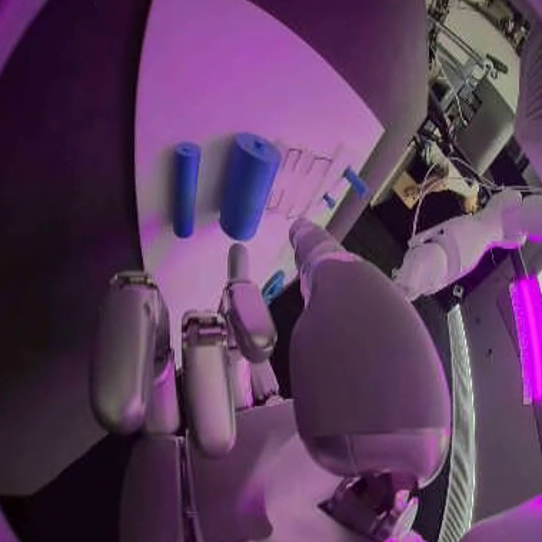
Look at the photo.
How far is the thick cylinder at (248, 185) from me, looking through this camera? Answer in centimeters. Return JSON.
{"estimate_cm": 11.6}
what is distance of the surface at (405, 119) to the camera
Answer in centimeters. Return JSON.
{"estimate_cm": 32.8}
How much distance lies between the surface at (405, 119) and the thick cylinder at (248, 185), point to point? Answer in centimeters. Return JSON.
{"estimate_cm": 45.2}
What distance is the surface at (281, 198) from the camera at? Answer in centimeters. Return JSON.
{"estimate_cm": 18.7}
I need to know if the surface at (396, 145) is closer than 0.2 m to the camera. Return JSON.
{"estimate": false}
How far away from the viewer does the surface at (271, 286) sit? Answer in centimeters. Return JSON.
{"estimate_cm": 38.0}
